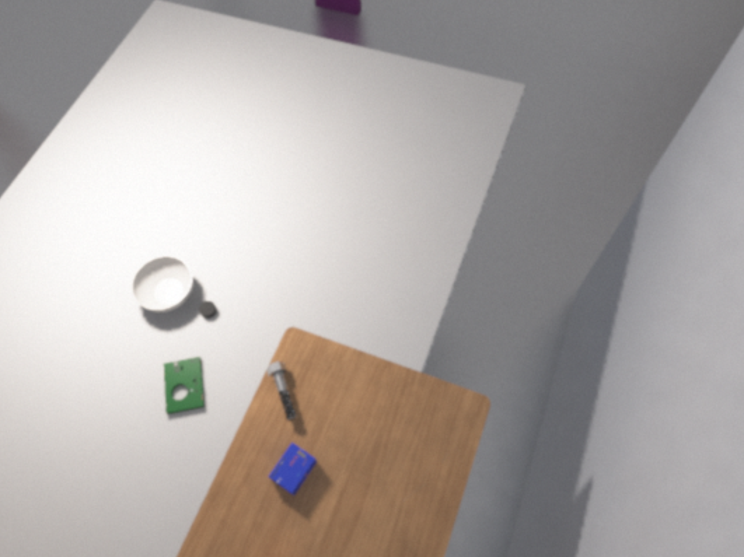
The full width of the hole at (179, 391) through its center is 0.031 m.
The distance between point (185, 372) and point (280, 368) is 0.188 m.
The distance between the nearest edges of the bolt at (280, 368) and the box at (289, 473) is 0.042 m.
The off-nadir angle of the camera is 28°.
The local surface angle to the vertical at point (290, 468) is 90°.
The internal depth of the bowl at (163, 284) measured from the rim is 0.041 m.
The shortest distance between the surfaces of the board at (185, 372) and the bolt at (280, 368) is 0.126 m.
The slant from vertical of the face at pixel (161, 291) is 88°.
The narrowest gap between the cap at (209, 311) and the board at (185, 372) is 0.084 m.
